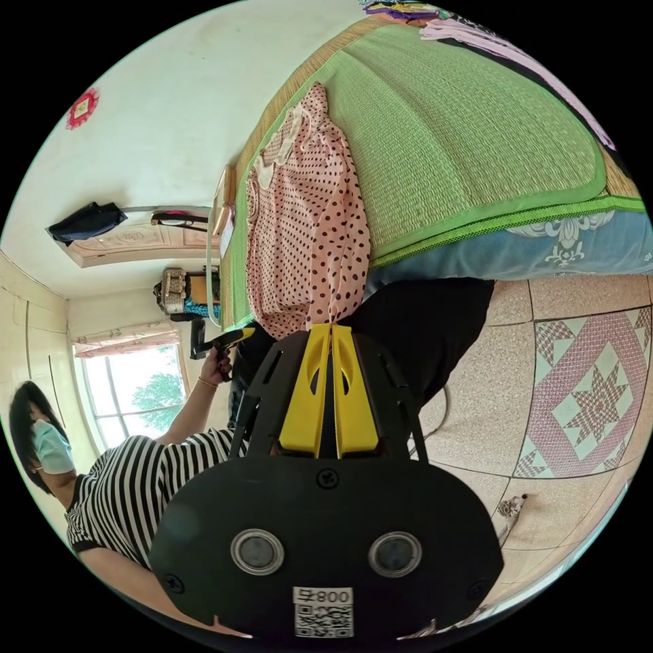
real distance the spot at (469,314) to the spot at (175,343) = 3251 millimeters
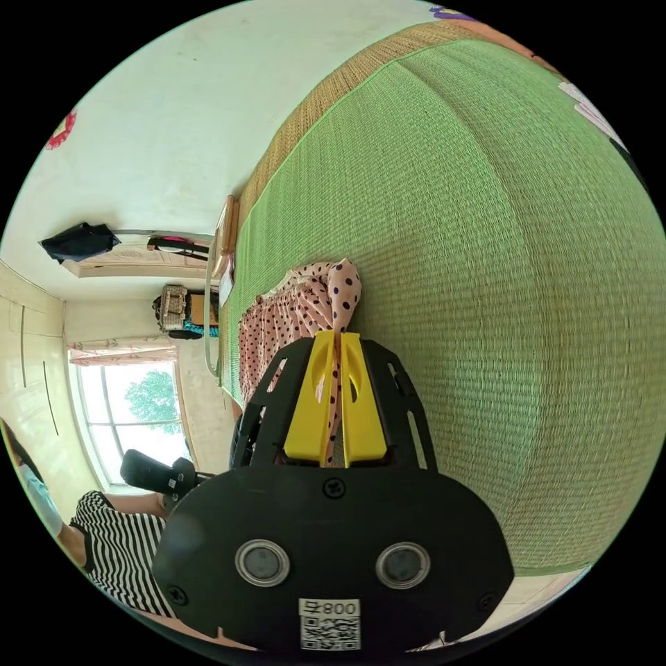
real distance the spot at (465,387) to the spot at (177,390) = 3359 millimeters
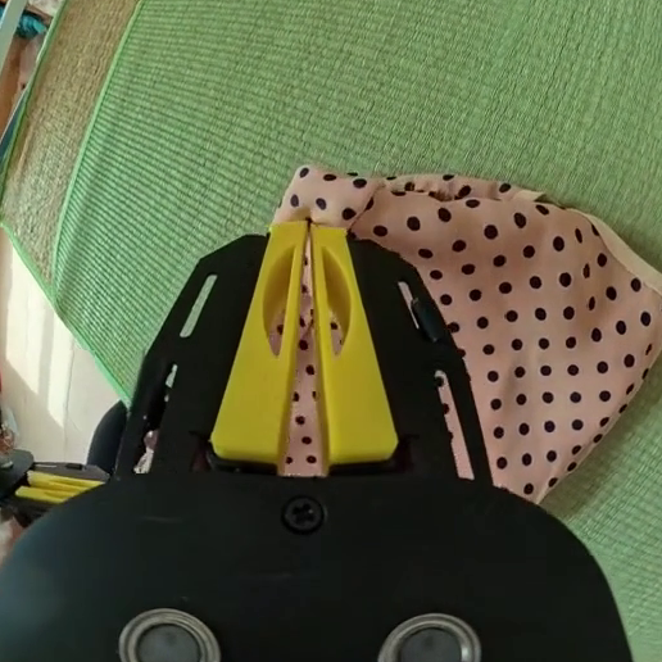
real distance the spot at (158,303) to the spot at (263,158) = 170 millimeters
